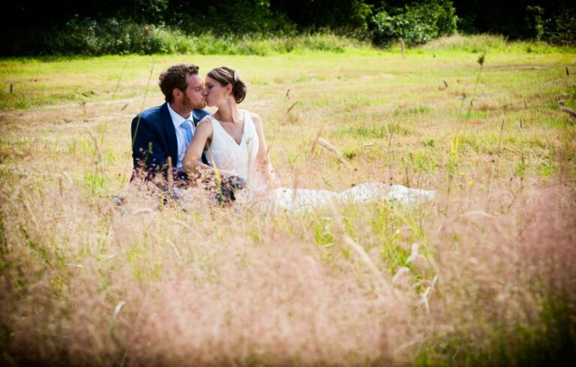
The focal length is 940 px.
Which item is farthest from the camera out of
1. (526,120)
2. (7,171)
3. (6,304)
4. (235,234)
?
(526,120)

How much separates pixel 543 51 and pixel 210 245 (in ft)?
140

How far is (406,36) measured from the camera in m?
53.6

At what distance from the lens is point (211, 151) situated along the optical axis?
28.4 feet

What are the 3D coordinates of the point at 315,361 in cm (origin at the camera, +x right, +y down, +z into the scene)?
(10, 63, 333)

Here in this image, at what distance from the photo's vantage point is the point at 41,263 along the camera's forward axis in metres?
4.97

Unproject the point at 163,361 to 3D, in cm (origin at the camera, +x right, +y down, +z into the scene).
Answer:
(-47, 67, 355)

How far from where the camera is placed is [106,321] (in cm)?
409

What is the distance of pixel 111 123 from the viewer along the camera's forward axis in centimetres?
1648

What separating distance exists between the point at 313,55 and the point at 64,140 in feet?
96.0

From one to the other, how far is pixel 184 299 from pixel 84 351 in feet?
1.56

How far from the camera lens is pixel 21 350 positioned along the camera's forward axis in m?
3.84

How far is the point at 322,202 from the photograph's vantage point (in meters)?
6.54

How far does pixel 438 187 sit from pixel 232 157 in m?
2.69

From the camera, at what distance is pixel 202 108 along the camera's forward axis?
9.66 meters

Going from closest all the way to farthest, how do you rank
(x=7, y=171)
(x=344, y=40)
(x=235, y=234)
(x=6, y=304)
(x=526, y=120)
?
(x=6, y=304)
(x=235, y=234)
(x=7, y=171)
(x=526, y=120)
(x=344, y=40)

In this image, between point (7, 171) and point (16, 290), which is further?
point (7, 171)

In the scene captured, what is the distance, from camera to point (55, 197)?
5562 mm

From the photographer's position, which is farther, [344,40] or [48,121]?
[344,40]

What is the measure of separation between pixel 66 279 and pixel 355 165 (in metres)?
6.13

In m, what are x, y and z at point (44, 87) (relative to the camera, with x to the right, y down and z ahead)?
(-5.70, -2.25, 21.94)

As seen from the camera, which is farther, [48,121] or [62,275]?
[48,121]

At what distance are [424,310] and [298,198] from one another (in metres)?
2.33
